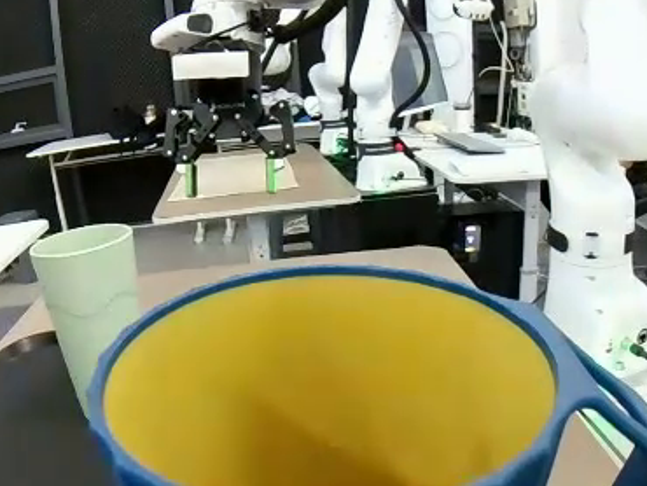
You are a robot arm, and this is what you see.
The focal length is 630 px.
Prompt: What's the length of the vector from pixel column 319, row 374 to pixel column 422, row 172?
1) 105.4 cm 2) 191.2 cm 3) 58.1 cm 4) 32.0 cm
Response: 2) 191.2 cm

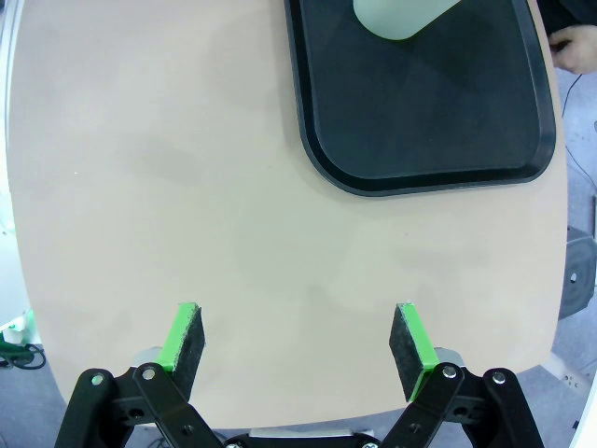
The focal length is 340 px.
Prompt: What's the length of the vector from pixel column 368, row 172 to pixel column 450, row 218?
1) 9.2 cm 2) 5.1 cm 3) 2.8 cm
Response: 1) 9.2 cm

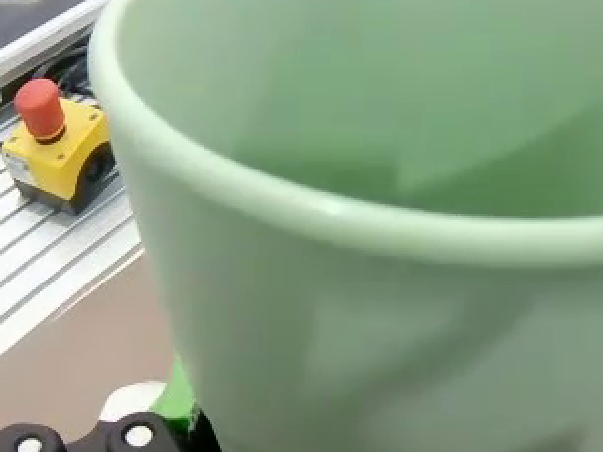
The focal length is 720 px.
Prompt: What's the length of the vector from pixel column 66, row 250 to pixel column 254, row 127?
1) 84.4 cm 2) 28.8 cm 3) 16.8 cm 4) 49.3 cm
Response: 4) 49.3 cm

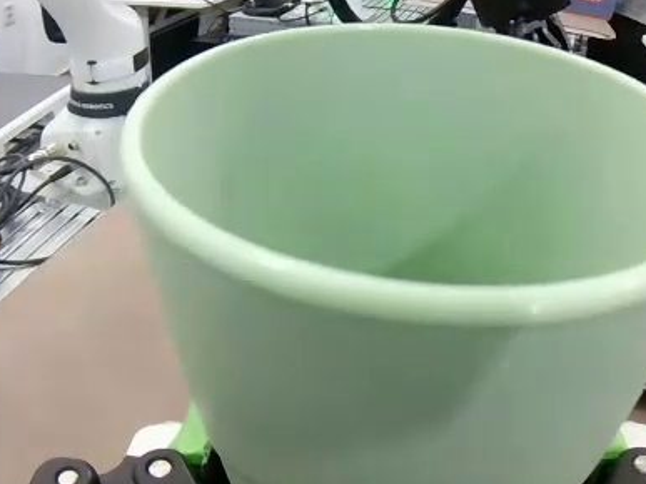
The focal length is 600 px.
Prompt: What's the length of the vector from pixel column 403, row 45 to pixel column 311, row 124?
1) 21.1 cm 2) 2.4 cm 3) 10.2 cm 4) 4.9 cm
Response: 2) 2.4 cm

